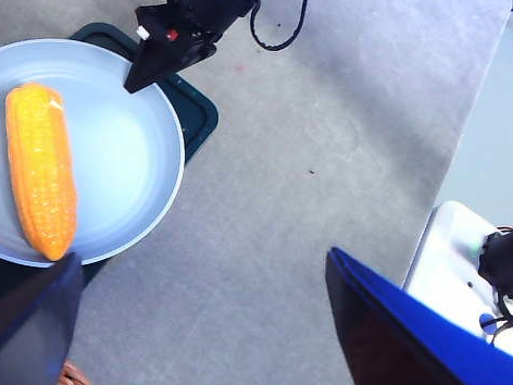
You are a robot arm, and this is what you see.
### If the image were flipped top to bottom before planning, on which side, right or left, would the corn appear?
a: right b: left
b

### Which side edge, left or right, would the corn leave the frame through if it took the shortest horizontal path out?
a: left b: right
a

